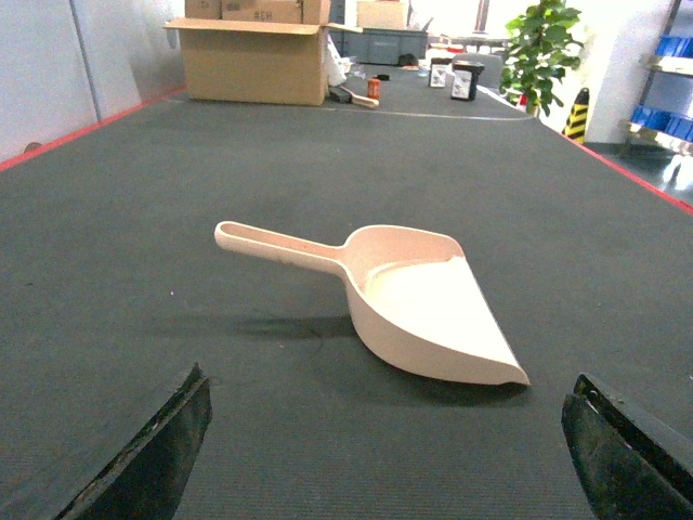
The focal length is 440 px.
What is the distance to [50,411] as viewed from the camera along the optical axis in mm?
336

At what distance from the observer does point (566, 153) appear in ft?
3.603

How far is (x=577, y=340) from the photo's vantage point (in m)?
0.440

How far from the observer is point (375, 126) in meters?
1.252

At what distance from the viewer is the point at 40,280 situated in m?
0.494

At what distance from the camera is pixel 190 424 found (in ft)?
0.299

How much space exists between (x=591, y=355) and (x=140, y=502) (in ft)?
1.447

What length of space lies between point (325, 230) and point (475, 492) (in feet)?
1.397

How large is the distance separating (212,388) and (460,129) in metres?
1.132

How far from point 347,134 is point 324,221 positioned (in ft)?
1.807

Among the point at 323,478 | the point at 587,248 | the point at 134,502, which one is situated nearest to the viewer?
the point at 134,502

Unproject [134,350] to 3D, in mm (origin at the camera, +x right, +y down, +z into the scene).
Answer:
(-202, 74, 400)

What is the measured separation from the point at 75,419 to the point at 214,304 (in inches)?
6.60

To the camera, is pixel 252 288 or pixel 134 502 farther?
pixel 252 288

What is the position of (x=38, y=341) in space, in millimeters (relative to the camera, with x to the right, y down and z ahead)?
(-295, 67, 404)

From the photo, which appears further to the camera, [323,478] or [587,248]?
[587,248]

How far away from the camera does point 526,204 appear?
78.5cm

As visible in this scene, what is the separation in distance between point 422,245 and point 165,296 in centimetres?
30.7

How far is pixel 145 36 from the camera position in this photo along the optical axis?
138.9 centimetres

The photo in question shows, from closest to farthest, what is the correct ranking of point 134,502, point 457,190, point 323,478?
point 134,502 → point 323,478 → point 457,190

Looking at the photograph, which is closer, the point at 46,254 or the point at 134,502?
the point at 134,502

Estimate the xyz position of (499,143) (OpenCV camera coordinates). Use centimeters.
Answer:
(38.6, -33.7, 114.9)

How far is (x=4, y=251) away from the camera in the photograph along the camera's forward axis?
54.6 centimetres
